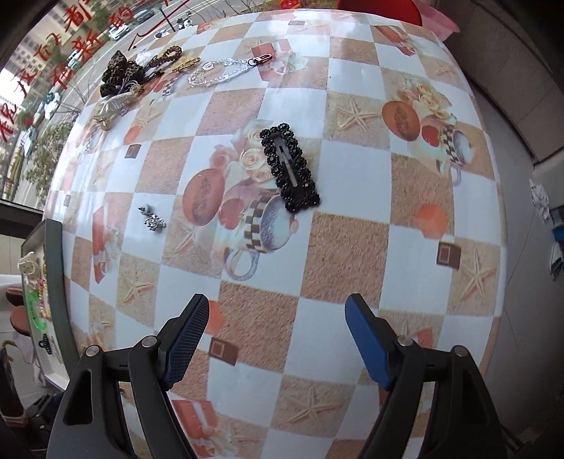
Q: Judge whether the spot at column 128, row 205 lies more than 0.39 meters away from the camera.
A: no
